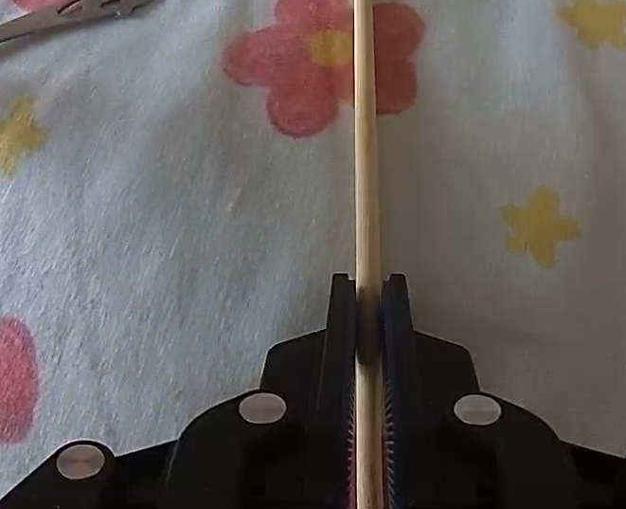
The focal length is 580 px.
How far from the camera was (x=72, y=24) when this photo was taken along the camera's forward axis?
0.169 m

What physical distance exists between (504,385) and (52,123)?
0.139 meters

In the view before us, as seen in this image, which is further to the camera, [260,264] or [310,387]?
[260,264]

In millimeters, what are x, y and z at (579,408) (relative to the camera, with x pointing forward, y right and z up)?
(119, 58, -37)

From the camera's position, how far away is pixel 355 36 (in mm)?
156

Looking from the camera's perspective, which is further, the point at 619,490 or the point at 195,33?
the point at 195,33

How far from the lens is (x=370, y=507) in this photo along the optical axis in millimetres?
115

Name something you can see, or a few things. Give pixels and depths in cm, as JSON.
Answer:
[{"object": "pale wooden chopstick", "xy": [366, 100], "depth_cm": 14.7}, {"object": "spoon", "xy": [29, 28], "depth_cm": 17.0}]

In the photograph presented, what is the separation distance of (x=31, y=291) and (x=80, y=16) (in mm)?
92

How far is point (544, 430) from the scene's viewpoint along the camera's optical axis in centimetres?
7.3

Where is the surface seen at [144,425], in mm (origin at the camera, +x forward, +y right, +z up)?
(126, -39, -40)

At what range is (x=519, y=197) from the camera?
13.7cm

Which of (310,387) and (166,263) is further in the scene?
(166,263)

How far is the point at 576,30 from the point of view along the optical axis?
0.153 metres

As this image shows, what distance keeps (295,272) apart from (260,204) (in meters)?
0.019

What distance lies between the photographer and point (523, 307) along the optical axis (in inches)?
5.04

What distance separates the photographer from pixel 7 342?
135 millimetres
